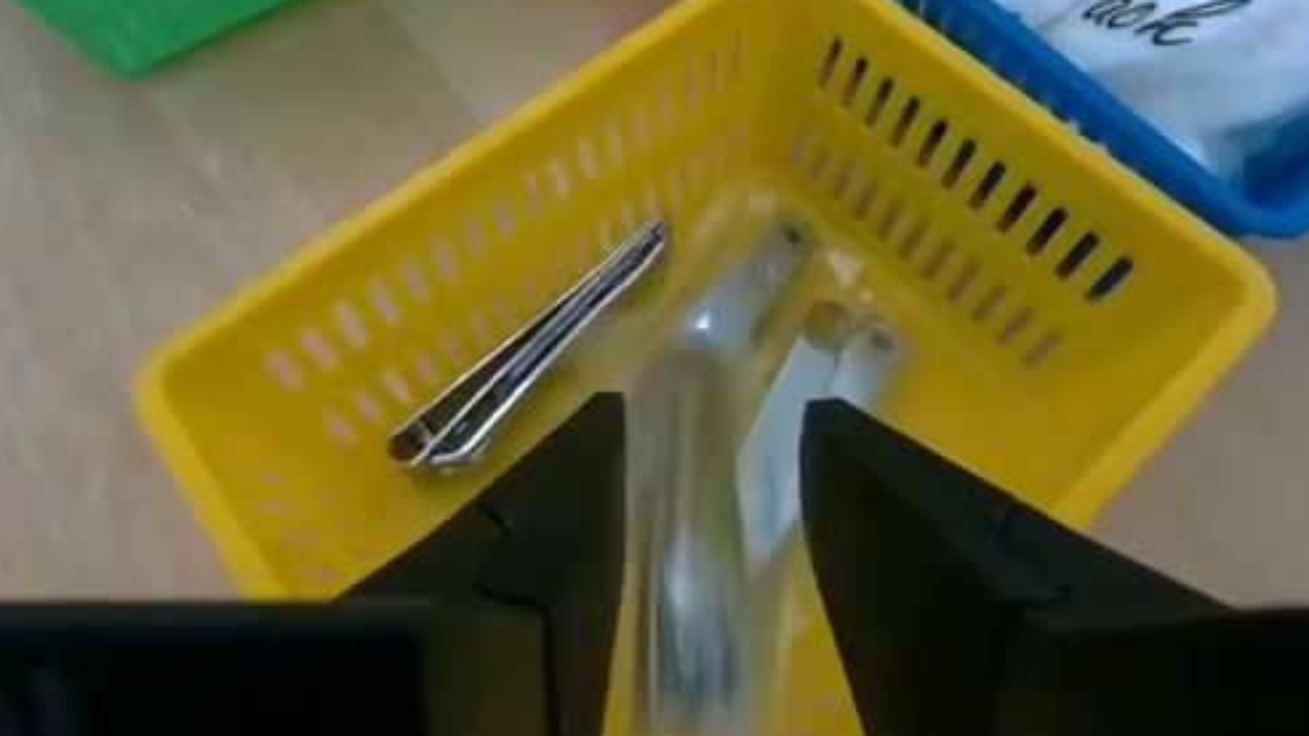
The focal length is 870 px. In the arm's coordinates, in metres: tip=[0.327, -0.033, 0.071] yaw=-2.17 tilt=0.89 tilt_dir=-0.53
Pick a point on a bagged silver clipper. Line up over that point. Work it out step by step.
Bagged silver clipper: pixel (707, 476)
Going straight down, the gripper lands at: (706, 552)
Gap right in the image ≈ 0.001 m
Gap up in the image ≈ 0.015 m
Image right, in the arm's axes = (cos(yaw), sin(yaw)) = (cos(-2.17), sin(-2.17)) = (-0.564, -0.826)
Image up, in the arm's axes = (-sin(yaw), cos(yaw)) = (0.826, -0.564)
Move = gap right * image right + gap up * image up = 0.001 * (-0.564, -0.826) + 0.015 * (0.826, -0.564) = (0.012, -0.009) m
New position = tip + move = (0.327, -0.033) + (0.012, -0.009) = (0.339, -0.042) m
Distance to move = sqrt(0.012^2 + (-0.009)^2) = 0.015 m
Lined up before moving (within 0.02 m)? 0.015 < 0.02, so yes
